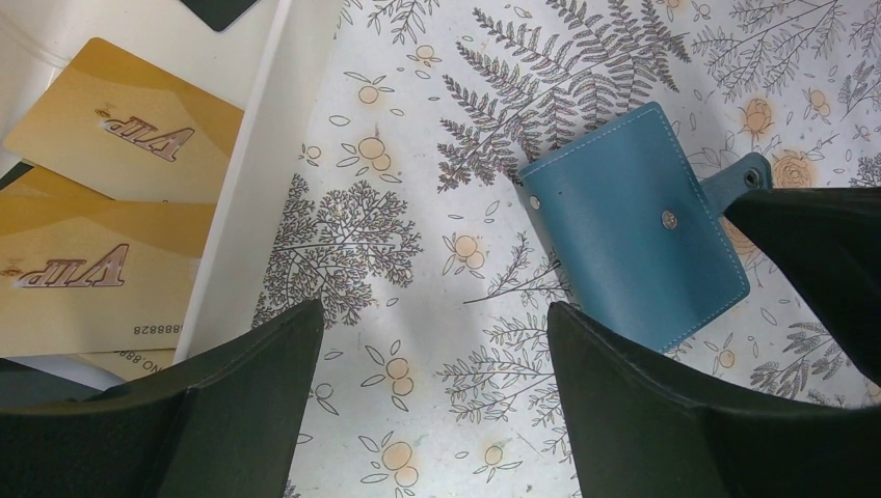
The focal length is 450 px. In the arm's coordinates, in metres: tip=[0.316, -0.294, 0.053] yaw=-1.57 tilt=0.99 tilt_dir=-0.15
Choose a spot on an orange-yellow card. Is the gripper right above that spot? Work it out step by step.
Orange-yellow card: pixel (124, 129)
Going straight down, the gripper lands at: (412, 307)
Offset right in the image ≈ -0.113 m
Offset up in the image ≈ 0.066 m
Image right, in the arm's axes = (cos(yaw), sin(yaw)) = (cos(-1.57), sin(-1.57)) = (0.001, -1.000)
Image up, in the arm's axes = (-sin(yaw), cos(yaw)) = (1.000, 0.001)
Move = offset right × image right + offset up × image up = -0.113 × (0.001, -1.000) + 0.066 × (1.000, 0.001) = (0.066, 0.113) m
Goal = tip + move = (0.316, -0.294) + (0.066, 0.113) = (0.382, -0.181) m
Length of the move = √(0.066² + 0.113²) = 0.131 m
Lined up (within 0.02 m)? 0.131 ≥ 0.02, so no
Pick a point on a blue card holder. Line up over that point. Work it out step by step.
Blue card holder: pixel (625, 210)
Going straight down, the gripper lands at: (412, 307)
Offset right in the image ≈ 0.090 m
Offset up in the image ≈ 0.043 m
Image right, in the arm's axes = (cos(yaw), sin(yaw)) = (cos(-1.57), sin(-1.57)) = (0.001, -1.000)
Image up, in the arm's axes = (-sin(yaw), cos(yaw)) = (1.000, 0.001)
Move = offset right × image right + offset up × image up = 0.090 × (0.001, -1.000) + 0.043 × (1.000, 0.001) = (0.043, -0.090) m
Goal = tip + move = (0.316, -0.294) + (0.043, -0.090) = (0.359, -0.384) m
Length of the move = √(0.043² + (-0.090)²) = 0.100 m
Already lined up (within 0.02 m)? 0.100 ≥ 0.02, so no
